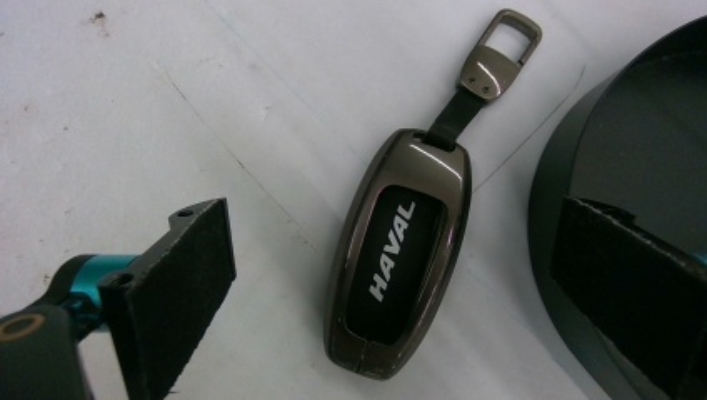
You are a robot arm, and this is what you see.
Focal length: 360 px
**Question:** Estimate the distance between the camera and pixel (386, 160). Use centimetres.
**Answer:** Approximately 13.0 cm

**Question:** Estimate the distance between the camera and the key fob @ (401, 257). Use centimetres.
**Answer:** Approximately 12.9 cm

**Question:** Estimate the distance between the camera and pixel (536, 127). Use centimetres.
**Answer:** Approximately 14.6 cm

**Question:** Estimate the distance between the camera and pixel (671, 79). Use centimetres.
**Answer:** Approximately 14.6 cm

